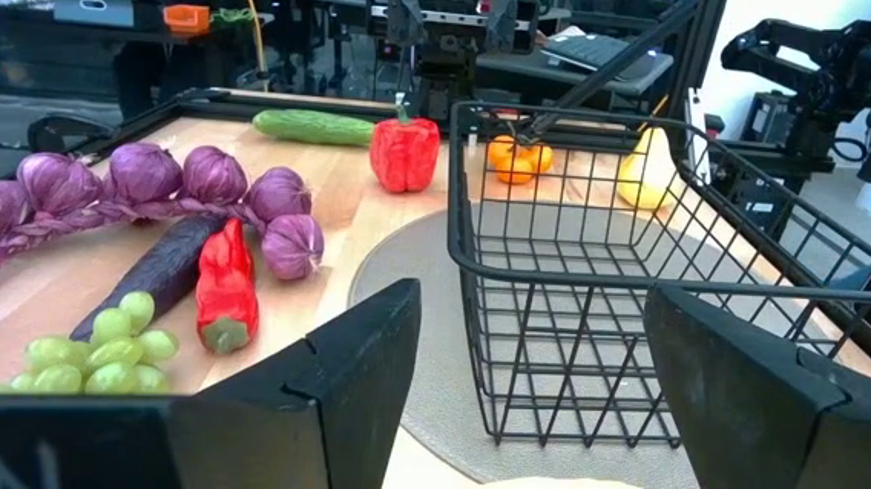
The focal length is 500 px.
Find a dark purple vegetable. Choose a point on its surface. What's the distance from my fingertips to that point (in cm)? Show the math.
Where the fingertips would meet: pixel (536, 301), depth ≈ 11.0 cm
Dark purple vegetable: pixel (164, 275), depth ≈ 35.5 cm
Ahead = object depth − fingertip depth = 35.5 − 11.0 = 24.5 cm
Right of the fingertips ≈ -24.6 cm
Down from the fingertips ≈ 2.5 cm
Distance = √(ahead² + right² + down²) = √(24.5² + (-24.6)² + 2.5²) = 34.8 cm
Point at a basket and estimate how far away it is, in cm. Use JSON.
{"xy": [563, 252], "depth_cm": 54.7}
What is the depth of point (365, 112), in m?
0.838
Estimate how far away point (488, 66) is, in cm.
102.0
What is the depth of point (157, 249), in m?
0.379
